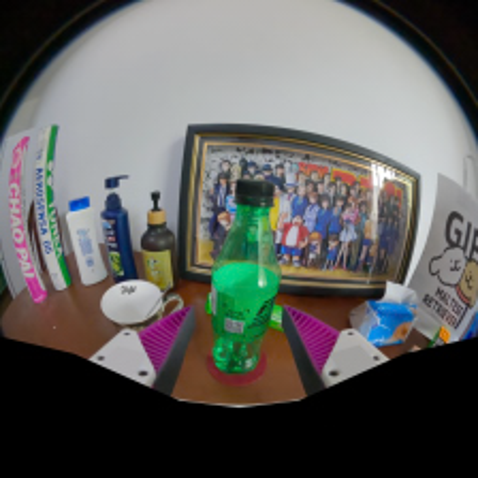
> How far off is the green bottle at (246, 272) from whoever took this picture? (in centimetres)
14.7 centimetres.
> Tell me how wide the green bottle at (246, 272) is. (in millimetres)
59 millimetres.
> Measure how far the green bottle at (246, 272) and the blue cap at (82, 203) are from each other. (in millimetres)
389 millimetres.
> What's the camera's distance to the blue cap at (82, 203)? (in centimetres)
28.8 centimetres.
